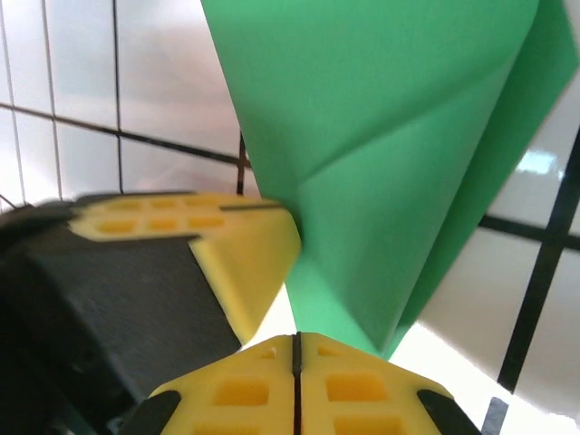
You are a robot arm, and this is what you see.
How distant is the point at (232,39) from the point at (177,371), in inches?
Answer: 4.4
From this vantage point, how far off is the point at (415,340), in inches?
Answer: 4.0
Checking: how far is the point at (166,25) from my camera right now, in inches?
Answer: 6.0
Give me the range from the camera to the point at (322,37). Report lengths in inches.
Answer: 4.1
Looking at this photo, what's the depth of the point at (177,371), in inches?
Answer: 3.8
